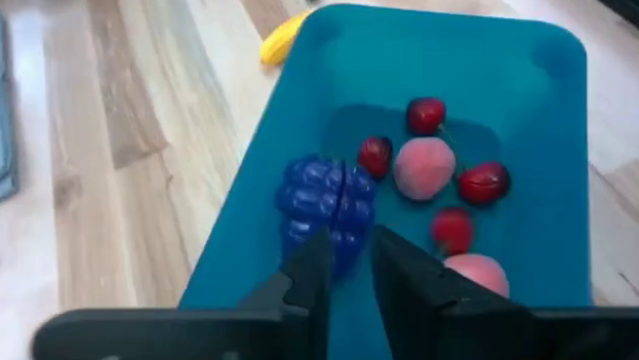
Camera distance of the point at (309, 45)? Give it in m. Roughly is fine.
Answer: It's roughly 0.17 m from the lens.
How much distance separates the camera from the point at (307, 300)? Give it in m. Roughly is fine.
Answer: About 0.06 m from the camera.
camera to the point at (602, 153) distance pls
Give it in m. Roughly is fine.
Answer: About 0.19 m.
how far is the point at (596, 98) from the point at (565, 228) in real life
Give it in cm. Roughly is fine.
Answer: It comes to 14 cm.
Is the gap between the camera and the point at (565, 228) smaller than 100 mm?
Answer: No
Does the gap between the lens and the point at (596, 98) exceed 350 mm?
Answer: No
